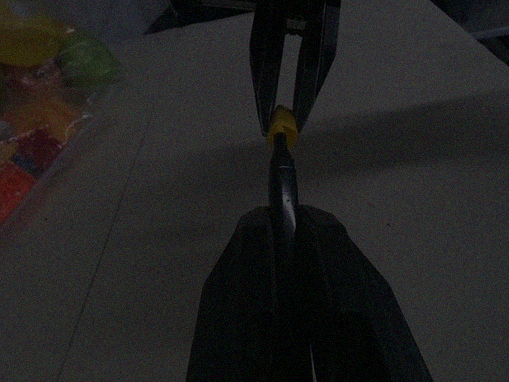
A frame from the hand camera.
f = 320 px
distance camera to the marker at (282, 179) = 10 centimetres.
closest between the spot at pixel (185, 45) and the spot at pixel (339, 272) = The spot at pixel (339, 272).
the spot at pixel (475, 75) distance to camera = 32 centimetres.
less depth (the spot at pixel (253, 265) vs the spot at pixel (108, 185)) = The spot at pixel (253, 265).
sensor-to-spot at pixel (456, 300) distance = 18 centimetres.
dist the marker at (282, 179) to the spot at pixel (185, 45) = 50 centimetres.
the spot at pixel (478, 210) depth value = 21 centimetres.
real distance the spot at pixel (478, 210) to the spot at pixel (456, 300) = 7 centimetres.
